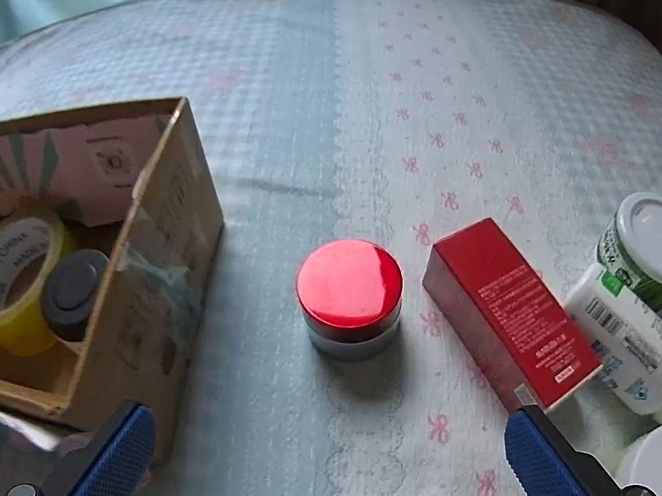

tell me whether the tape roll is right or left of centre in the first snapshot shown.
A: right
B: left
B: left
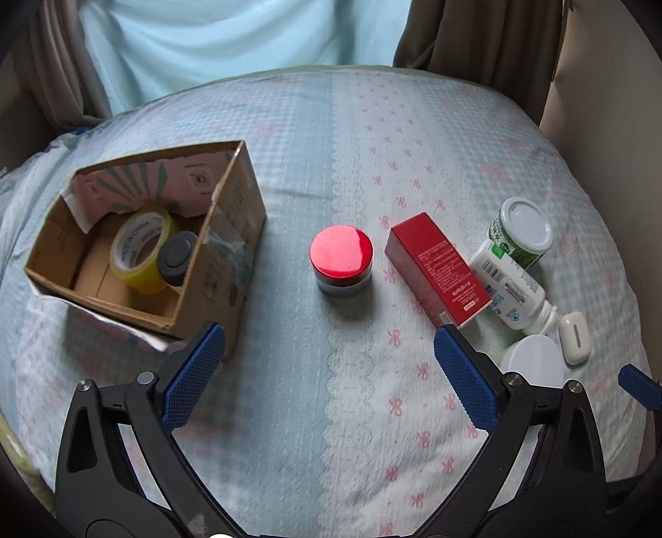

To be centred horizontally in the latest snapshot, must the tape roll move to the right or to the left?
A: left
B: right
B: right
